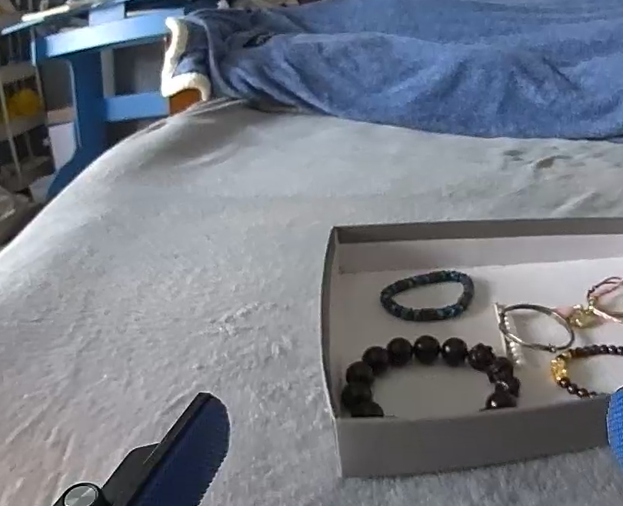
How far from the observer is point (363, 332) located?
0.278 m

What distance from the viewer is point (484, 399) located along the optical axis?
0.702 ft

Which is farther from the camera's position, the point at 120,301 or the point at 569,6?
the point at 569,6

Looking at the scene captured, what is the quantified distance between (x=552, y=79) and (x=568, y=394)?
2.866ft

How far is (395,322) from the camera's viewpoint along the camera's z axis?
0.285 m

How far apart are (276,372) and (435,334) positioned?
96 millimetres

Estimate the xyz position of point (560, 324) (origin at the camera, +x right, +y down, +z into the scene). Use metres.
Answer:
(0.153, 0.045, 0.263)

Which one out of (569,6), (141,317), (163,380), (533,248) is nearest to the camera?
(163,380)

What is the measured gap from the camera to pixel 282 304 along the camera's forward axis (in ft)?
1.033

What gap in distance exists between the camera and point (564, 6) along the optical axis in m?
0.989

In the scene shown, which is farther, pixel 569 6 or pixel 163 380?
pixel 569 6

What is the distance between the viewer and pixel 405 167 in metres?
0.582

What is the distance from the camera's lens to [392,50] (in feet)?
3.185

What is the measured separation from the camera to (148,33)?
130.6 cm

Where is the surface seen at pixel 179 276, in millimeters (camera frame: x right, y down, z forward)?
(-103, 17, 358)

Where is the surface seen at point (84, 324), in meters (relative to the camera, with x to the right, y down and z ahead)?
(-0.158, 0.047, 0.298)

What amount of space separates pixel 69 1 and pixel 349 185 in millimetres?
1362

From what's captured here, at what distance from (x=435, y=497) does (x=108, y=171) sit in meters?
0.561

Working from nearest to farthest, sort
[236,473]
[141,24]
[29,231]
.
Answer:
[236,473], [29,231], [141,24]

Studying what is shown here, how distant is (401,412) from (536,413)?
2.76 inches

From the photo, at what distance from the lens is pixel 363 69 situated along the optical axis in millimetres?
958

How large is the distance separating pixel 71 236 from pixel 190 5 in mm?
1086

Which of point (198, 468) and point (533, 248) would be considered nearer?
point (198, 468)
